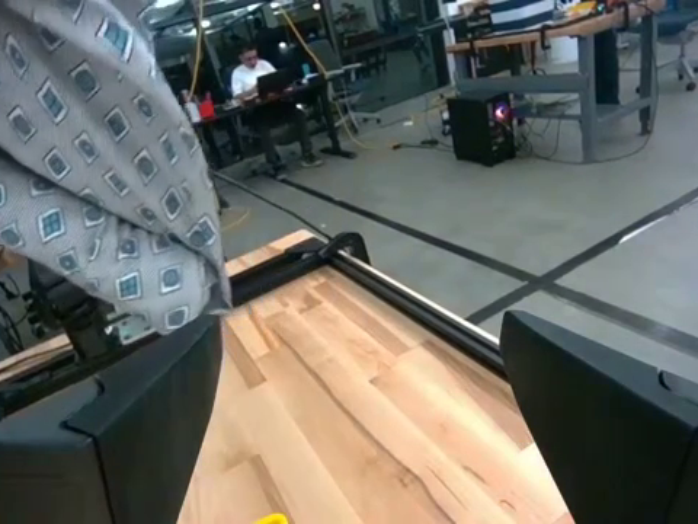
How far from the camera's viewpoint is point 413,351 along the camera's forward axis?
1.759 ft

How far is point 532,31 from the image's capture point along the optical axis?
2.972 meters

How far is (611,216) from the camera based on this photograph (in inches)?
97.90

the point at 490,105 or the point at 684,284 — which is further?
the point at 490,105

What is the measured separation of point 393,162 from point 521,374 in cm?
426.2

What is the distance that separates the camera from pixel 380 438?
0.437 m

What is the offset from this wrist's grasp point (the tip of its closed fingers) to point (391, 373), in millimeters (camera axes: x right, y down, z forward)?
(40, 101, 403)

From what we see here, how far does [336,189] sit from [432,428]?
11.960 feet

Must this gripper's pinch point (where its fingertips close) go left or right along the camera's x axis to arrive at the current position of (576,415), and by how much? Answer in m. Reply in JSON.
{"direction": "right", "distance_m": 0.034}

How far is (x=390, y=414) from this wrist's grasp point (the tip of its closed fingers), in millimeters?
376

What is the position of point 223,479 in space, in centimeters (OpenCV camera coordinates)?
(-11.8, 20.3, 43.5)

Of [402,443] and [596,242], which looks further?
[596,242]

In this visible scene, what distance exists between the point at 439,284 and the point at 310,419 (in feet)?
6.188

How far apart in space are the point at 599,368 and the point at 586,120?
136.58 inches

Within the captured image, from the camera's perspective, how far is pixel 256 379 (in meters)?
0.559

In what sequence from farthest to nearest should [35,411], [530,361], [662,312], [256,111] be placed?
[256,111], [662,312], [530,361], [35,411]

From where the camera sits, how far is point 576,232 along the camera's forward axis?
2.426 meters

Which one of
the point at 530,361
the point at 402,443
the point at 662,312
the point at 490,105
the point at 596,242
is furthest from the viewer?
the point at 490,105

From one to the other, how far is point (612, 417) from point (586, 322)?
196.1cm

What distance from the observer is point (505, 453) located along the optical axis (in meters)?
0.395

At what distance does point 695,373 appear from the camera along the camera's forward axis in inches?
59.17

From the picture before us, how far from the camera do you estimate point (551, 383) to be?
0.300ft

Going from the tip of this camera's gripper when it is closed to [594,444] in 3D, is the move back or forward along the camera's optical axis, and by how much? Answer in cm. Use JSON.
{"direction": "back", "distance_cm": 2.9}

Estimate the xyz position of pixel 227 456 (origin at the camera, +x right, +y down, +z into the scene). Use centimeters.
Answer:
(-12.0, 19.1, 46.0)

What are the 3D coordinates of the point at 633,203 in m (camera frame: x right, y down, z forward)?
(1.484, -0.308, 2.532)

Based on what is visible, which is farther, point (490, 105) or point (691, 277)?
point (490, 105)

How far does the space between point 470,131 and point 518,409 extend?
3364mm
